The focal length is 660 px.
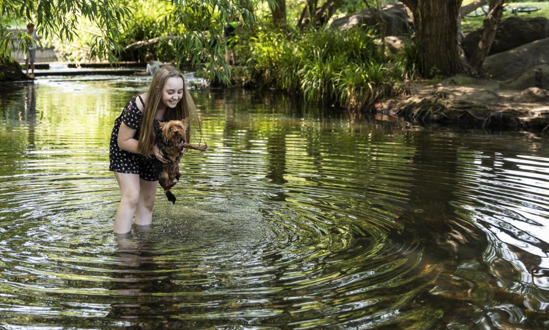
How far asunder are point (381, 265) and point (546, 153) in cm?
643

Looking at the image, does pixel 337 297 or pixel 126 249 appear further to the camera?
pixel 126 249

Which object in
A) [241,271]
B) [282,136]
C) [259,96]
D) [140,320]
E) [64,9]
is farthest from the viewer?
[259,96]

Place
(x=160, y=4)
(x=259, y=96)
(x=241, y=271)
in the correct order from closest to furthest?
(x=241, y=271)
(x=259, y=96)
(x=160, y=4)

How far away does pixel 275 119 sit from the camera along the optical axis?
14.6 metres

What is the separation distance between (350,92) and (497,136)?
5.11 meters

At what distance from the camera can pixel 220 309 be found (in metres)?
4.30

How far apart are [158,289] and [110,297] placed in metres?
0.35

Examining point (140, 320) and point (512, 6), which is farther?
point (512, 6)

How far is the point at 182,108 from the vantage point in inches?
218

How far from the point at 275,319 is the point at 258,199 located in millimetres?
3177

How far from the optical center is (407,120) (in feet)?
49.1

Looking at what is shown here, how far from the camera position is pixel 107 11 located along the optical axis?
21.1 ft

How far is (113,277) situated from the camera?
4.83 metres

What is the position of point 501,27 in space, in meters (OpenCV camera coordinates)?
(6.61, -3.99, 19.29)

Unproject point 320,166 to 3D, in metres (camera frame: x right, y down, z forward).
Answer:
(0.64, 0.02, 9.26)

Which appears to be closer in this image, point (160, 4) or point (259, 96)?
point (259, 96)

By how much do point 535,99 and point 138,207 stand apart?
10.9 metres

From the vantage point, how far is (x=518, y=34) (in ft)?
62.7

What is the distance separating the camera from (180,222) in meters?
6.35

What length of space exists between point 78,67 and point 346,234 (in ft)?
77.2

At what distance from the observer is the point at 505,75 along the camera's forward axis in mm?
17436

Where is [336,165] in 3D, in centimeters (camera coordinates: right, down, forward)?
(87, 1, 934)
